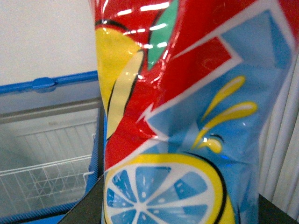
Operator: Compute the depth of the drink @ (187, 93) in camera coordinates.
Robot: 61 mm
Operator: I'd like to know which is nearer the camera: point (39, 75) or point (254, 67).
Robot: point (254, 67)
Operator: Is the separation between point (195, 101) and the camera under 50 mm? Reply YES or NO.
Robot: NO
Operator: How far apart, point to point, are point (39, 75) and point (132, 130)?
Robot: 809 mm
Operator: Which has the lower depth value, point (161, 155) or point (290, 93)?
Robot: point (161, 155)
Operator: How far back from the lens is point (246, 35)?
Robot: 60 mm
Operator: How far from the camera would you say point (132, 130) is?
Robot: 63 mm
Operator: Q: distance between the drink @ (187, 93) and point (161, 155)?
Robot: 22 mm
